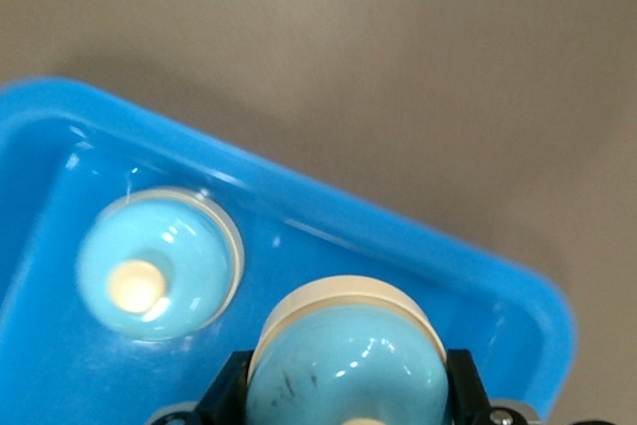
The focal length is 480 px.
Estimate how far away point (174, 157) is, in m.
0.185
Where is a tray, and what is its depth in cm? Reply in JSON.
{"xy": [32, 180], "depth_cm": 19.3}
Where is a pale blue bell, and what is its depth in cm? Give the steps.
Pixel: (340, 373)
Opposite edges: (247, 382), (447, 382)
Apparent size = 447 - 247 = 200 px
Actual size ≈ 5.5 cm
Depth = focal length × actual size / apparent size = 480 × 5.5 / 200 = 13.2 cm
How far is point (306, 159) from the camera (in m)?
0.220
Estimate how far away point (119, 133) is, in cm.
18.2
